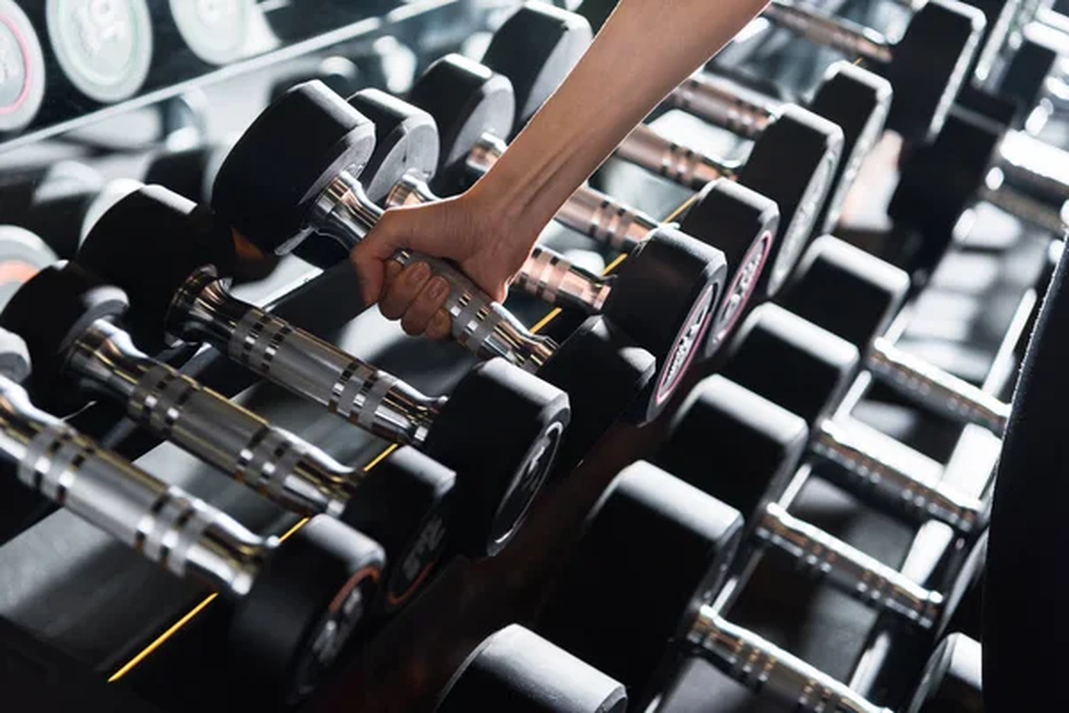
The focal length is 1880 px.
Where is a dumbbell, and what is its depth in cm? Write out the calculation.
Location: (332, 369)
Edges: (93, 230), (542, 480)
Size in pixels = sqrt((542 - 93)^2 + (480 - 230)^2) = 514 px
True size: about 27.3 cm
Depth = focal length * true size / size in pixels = 1880 * 27.3 / 514 = 99.9 cm
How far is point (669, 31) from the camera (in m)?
1.05
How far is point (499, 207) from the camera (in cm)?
106.4
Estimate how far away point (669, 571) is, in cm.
105.2
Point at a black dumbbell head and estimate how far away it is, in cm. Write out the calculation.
Location: (497, 450)
Edges: (476, 557), (514, 366)
Size in pixels = sqrt((514 - 476)^2 + (557 - 366)^2) = 195 px
True size: about 10.0 cm
Depth = focal length * true size / size in pixels = 1880 * 10.0 / 195 = 96.4 cm
